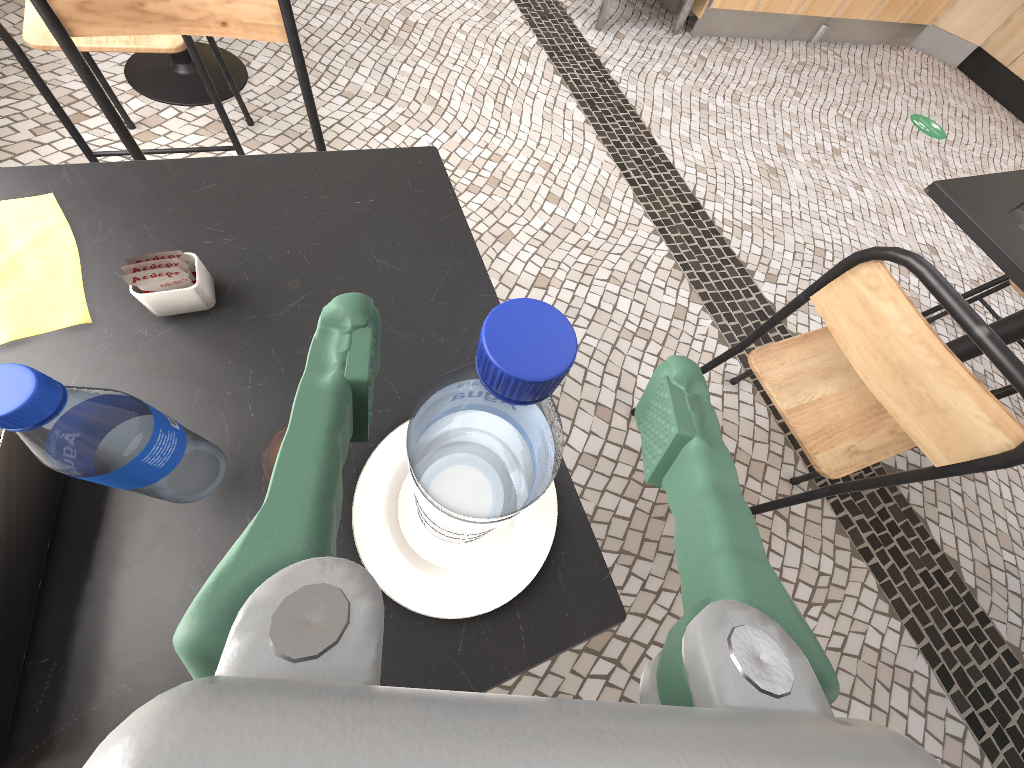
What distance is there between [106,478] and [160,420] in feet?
0.149

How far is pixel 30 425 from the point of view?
211 mm

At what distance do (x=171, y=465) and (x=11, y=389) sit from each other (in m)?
0.111

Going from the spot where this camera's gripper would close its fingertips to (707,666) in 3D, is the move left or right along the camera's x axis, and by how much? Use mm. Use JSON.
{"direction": "right", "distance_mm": 26}

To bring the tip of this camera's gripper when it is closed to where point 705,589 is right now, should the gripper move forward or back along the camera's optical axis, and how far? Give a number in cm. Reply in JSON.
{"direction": "back", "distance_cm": 5.9}

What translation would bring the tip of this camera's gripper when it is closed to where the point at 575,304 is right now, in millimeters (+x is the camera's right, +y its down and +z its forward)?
(240, -296, 1367)

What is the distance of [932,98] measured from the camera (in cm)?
304.8

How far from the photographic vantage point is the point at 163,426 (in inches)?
11.20

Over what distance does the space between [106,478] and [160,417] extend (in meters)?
0.048

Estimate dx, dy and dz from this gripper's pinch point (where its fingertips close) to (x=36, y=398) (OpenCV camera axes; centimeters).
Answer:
(-25.0, 1.5, 7.0)

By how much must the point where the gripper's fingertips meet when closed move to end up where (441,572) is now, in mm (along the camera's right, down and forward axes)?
(-68, 182, 230)

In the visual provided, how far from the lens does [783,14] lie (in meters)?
2.792

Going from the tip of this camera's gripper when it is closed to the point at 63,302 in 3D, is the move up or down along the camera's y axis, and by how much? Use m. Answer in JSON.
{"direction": "up", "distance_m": 0.078}

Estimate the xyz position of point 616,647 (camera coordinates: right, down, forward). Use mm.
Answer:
(275, 693, 1037)

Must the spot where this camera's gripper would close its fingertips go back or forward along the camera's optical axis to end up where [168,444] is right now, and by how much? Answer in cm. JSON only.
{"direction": "forward", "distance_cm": 15.3}

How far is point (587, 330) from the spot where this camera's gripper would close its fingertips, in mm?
1367

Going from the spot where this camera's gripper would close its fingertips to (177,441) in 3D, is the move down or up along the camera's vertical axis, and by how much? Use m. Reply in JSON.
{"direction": "down", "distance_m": 0.051}

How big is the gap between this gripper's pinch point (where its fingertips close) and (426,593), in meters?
0.301

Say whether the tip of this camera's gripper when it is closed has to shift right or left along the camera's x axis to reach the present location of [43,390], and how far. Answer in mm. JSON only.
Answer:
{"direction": "left", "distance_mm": 250}

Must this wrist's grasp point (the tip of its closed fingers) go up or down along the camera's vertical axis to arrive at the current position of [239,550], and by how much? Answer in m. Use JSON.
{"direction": "down", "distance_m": 0.032}
